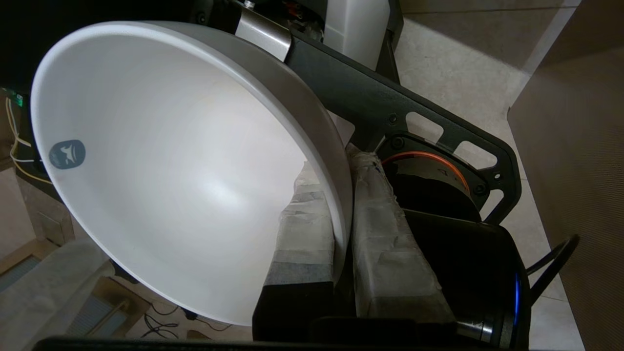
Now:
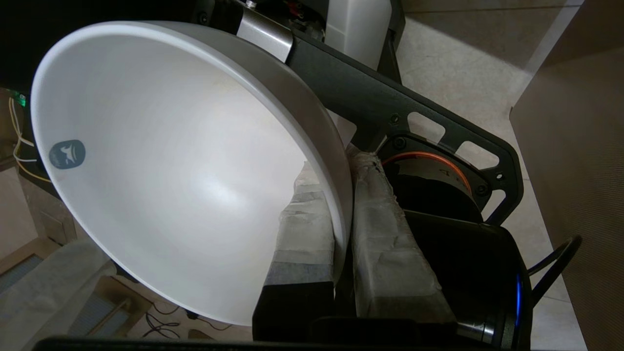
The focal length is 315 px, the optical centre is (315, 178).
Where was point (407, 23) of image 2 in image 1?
[406, 23]
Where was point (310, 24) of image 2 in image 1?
[309, 24]
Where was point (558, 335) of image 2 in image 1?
[556, 334]
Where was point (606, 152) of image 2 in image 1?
[603, 152]
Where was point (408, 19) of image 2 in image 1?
[406, 20]
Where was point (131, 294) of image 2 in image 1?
[129, 294]
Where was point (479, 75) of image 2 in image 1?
[477, 76]
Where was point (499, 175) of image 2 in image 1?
[497, 175]
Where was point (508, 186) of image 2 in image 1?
[505, 186]
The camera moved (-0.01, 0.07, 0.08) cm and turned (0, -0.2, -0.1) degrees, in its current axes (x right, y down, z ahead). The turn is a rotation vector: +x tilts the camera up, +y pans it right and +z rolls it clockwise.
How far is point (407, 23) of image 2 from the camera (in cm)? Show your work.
Same point in image 1: (406, 23)
Lens distortion: small
With the camera's turn undone = (406, 23) rotated by (0, 0.2, 0.1) degrees = (407, 23)
Disparity in x = 407 - 407 = 0 px, too small to triangulate
Depth ≈ 60.2 cm
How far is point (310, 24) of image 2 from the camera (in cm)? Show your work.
Same point in image 1: (309, 24)
Lens distortion: small
With the camera's turn undone = (309, 24) rotated by (0, 0.2, 0.1) degrees = (310, 24)
Disparity in x = 310 - 310 = 0 px, too small to triangulate
Depth ≈ 51.2 cm
